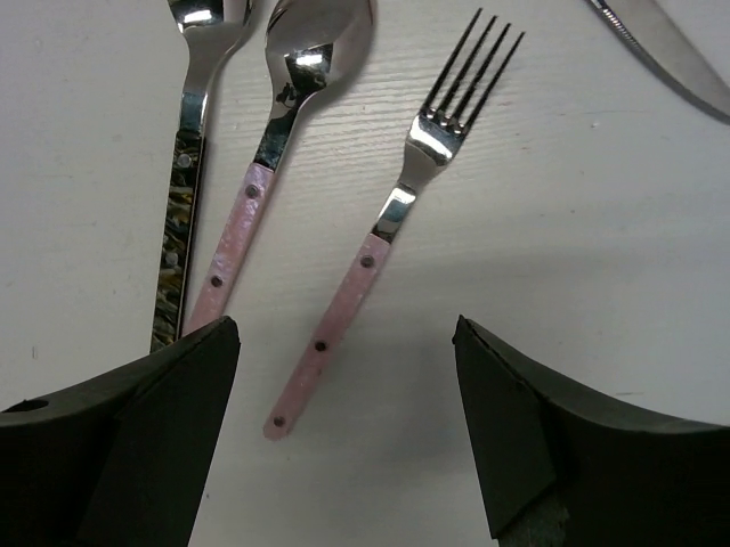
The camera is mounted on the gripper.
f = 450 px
How far is it from the fingertips to the pink-handled spoon seen at (265, 160)?
Answer: ~96 millimetres.
What is the remaining forward travel for the fingers to reach the dark-handled spoon seen at (184, 171)?
Answer: ~84 millimetres.
How much lateral travel brings the tool tip in line with the pink-handled fork seen at (376, 244)?
Answer: 11 millimetres to the right.
Still short of the pink-handled fork seen at (376, 244) after the jaws advance 100 millimetres straight ahead? Return a boolean.
Answer: False
For the next grasp on the dark-handled spoon seen at (184, 171), shift left or shift right?
Answer: Left.
